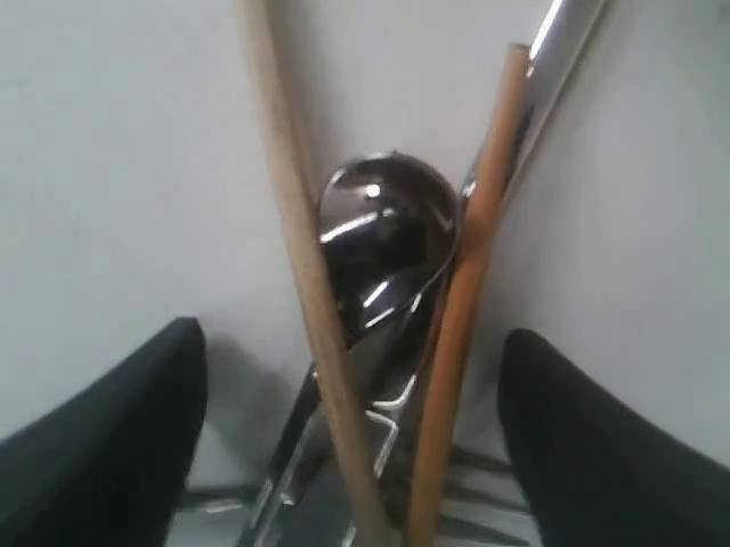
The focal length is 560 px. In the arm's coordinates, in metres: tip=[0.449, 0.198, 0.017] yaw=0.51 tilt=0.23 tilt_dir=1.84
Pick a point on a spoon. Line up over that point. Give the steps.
Spoon: pixel (389, 227)
Going straight down, the gripper lands at: (360, 398)
Offset right in the picture ≈ 0.004 m
Offset up in the picture ≈ 0.038 m
Picture right, in the arm's axes = (cos(yaw), sin(yaw)) = (cos(0.51), sin(0.51)) = (0.873, 0.488)
Picture up, in the arm's axes = (-sin(yaw), cos(yaw)) = (-0.488, 0.873)
Move = offset right · picture right + offset up · picture up = 0.004 · (0.873, 0.488) + 0.038 · (-0.488, 0.873) = (-0.015, 0.035) m
New position = tip + move = (0.449, 0.198) + (-0.015, 0.035) = (0.434, 0.233) m
Distance to move = √((-0.015)² + 0.035²) = 0.038 m
Lined up before the move (within 0.02 m)? 0.038 ≥ 0.02, so no
